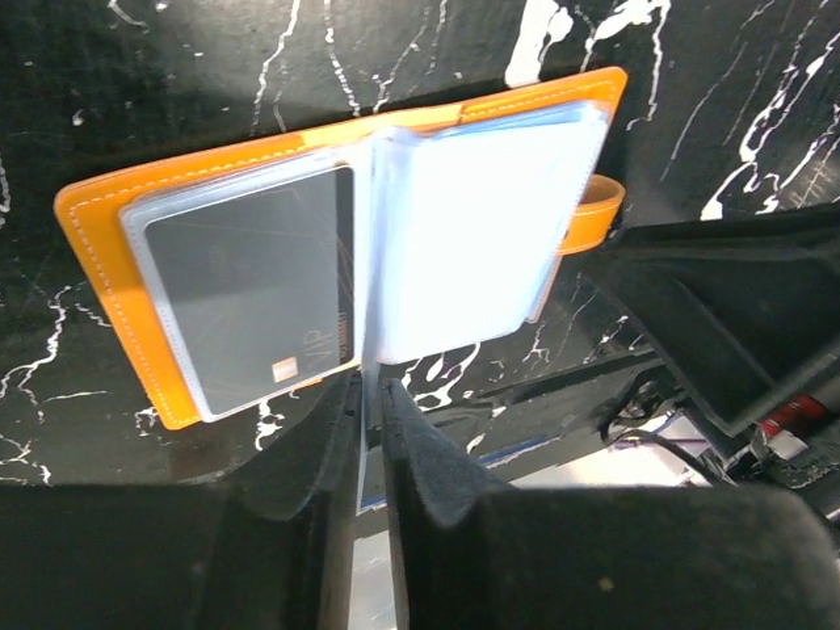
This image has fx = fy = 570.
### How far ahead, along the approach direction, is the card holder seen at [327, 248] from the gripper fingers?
1.5 in.

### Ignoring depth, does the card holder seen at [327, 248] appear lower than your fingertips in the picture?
No.

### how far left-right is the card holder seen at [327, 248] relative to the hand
Left 0.5 in.

